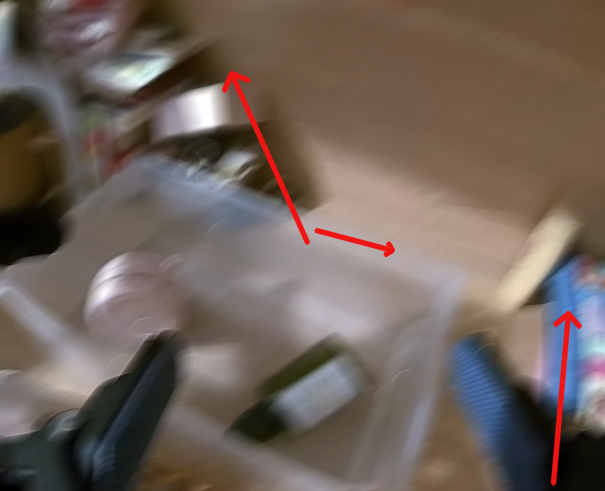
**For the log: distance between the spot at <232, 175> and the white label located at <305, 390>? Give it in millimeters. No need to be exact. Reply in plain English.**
In the real scene, the spot at <232, 175> and the white label located at <305, 390> are separated by 191 millimeters, point to point.

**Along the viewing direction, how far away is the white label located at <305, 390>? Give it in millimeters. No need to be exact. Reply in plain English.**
Along the camera's viewing axis, the white label located at <305, 390> is 211 millimeters out.

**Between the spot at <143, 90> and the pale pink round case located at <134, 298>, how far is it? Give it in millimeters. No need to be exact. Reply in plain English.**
Taking depth into account, the pale pink round case located at <134, 298> and the spot at <143, 90> are 173 millimeters apart.

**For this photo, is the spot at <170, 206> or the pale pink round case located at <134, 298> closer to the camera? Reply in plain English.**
Depth-wise, of the spot at <170, 206> and the pale pink round case located at <134, 298>, the nearer is the pale pink round case located at <134, 298>.

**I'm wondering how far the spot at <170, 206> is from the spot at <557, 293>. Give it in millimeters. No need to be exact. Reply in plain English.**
The spot at <557, 293> and the spot at <170, 206> sit about 330 millimeters from each other.

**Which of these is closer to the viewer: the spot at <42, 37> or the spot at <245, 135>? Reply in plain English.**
The spot at <42, 37> and the spot at <245, 135> differ in depth, and the closer of them is the spot at <42, 37>.

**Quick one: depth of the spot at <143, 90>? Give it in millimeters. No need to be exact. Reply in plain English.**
The distance between the camera and the spot at <143, 90> comes out to 295 millimeters.

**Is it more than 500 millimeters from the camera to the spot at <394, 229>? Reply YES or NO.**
NO

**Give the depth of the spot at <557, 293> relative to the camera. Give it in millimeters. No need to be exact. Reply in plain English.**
The spot at <557, 293> sits 284 millimeters from the camera.

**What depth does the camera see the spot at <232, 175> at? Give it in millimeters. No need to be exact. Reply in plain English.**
The z-distance from the camera to the spot at <232, 175> is 330 millimeters.

